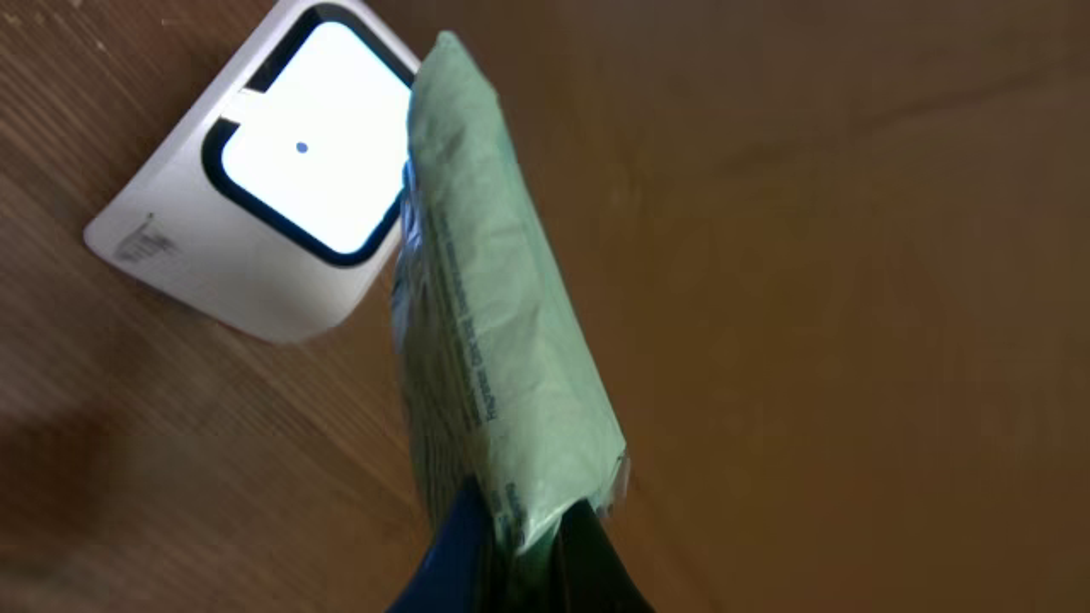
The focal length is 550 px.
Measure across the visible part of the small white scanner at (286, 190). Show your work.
Actual size ≈ 13.6 cm
Edges: (190, 304), (407, 48)
Size in the image = √((407 − 190)² + (304 − 48)²) = 336 px
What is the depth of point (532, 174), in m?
0.324
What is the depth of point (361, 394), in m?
0.286
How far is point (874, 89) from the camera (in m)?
0.220
